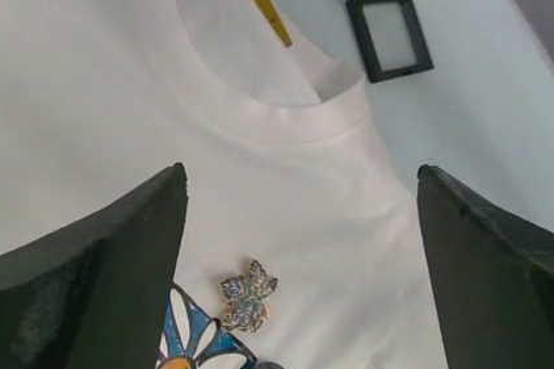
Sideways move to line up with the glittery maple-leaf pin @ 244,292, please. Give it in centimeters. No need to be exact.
Left 3 centimeters

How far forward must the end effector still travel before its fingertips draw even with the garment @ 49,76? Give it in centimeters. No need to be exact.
10 centimeters

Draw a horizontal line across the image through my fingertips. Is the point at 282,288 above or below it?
Below

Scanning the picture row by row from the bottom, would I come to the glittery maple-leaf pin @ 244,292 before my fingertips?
Yes

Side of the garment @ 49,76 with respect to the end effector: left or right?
Left

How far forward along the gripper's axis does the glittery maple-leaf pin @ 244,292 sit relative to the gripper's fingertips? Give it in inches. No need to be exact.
1 inch

